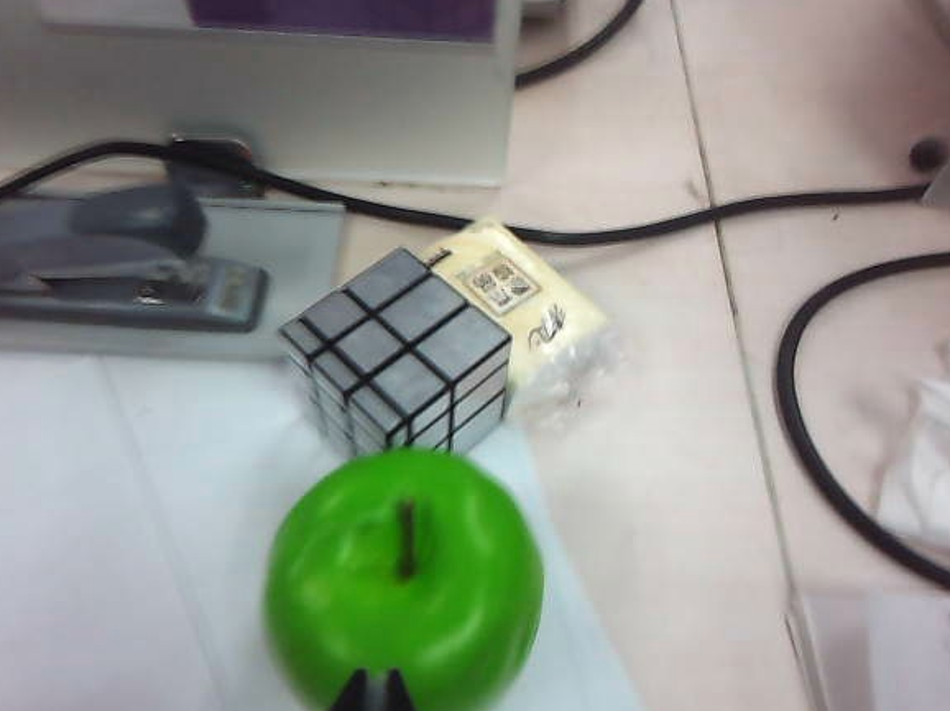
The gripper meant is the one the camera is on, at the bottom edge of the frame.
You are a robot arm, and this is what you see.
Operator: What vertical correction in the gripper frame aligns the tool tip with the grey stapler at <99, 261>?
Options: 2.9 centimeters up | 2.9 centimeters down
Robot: 2.9 centimeters down
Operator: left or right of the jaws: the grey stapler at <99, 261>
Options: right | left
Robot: left
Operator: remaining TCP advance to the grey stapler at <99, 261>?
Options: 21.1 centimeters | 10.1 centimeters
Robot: 21.1 centimeters
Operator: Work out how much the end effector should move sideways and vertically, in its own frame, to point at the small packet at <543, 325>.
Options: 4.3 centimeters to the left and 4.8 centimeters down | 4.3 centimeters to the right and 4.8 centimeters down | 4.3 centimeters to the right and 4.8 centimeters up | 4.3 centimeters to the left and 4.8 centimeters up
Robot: 4.3 centimeters to the right and 4.8 centimeters down
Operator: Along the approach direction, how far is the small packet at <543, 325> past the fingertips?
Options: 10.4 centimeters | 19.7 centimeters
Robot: 19.7 centimeters
